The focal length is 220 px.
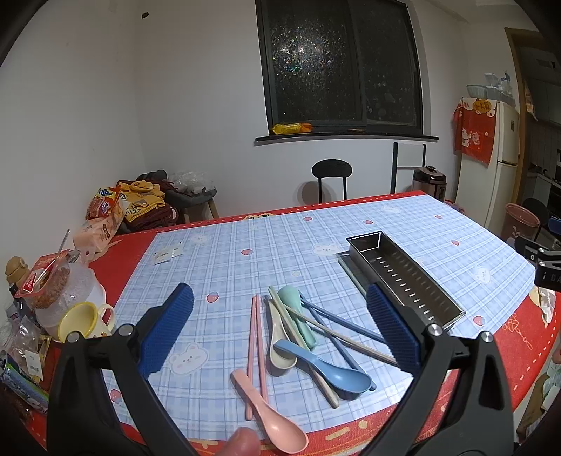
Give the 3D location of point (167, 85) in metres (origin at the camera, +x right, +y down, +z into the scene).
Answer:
(-0.719, -0.885, 1.020)

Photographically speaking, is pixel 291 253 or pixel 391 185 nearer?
pixel 291 253

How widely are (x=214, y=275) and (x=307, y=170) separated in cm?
113.3

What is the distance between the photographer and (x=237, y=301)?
374 mm

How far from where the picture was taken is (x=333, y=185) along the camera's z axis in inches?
56.73

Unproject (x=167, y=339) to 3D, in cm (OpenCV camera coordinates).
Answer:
(-4.9, 4.9, 7.4)

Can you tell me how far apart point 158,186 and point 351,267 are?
1.005m

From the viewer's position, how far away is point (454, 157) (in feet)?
5.077

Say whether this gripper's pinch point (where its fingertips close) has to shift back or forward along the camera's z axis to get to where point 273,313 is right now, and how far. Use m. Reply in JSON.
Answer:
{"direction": "forward", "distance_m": 0.192}

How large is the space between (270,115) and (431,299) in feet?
4.416

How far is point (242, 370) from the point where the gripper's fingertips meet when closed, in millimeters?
212

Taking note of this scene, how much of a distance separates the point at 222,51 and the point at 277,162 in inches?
33.40

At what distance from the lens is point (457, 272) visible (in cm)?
35.1

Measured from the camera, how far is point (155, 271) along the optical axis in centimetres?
46.4

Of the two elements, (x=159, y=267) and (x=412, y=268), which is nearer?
(x=412, y=268)

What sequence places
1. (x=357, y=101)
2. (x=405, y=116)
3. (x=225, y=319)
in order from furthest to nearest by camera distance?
(x=405, y=116) → (x=357, y=101) → (x=225, y=319)

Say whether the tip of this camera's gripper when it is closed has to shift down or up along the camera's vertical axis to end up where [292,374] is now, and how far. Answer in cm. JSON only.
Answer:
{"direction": "down", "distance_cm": 16.6}

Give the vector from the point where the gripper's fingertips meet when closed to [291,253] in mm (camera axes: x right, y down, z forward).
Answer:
(25, 31, 367)

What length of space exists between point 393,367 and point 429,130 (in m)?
1.973

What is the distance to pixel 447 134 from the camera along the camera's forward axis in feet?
4.720

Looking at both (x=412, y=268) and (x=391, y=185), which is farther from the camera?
(x=391, y=185)

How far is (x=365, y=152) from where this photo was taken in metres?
1.425

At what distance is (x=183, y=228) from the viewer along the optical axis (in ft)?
2.200

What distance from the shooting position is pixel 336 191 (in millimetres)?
1464

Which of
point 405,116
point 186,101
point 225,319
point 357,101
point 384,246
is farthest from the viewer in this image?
point 405,116

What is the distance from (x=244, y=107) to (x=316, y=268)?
114.9cm

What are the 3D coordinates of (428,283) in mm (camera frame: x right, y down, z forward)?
(265, 104, 309)
